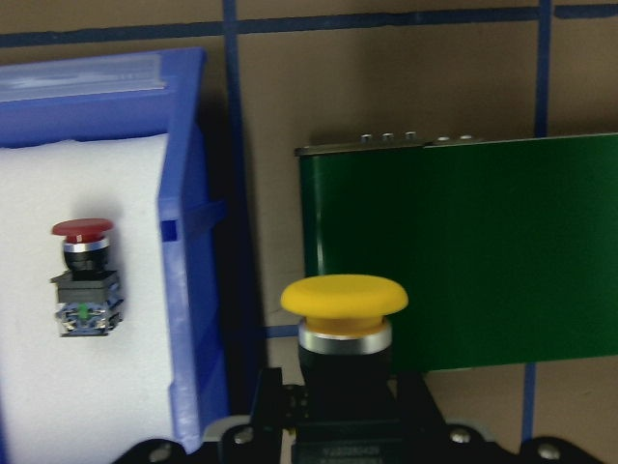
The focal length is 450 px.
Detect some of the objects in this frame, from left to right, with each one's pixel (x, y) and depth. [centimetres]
- red push button: [91, 230], 29.8 cm
- blue plastic bin: [136, 95], 27.9 cm
- green metal box: [506, 251], 30.1 cm

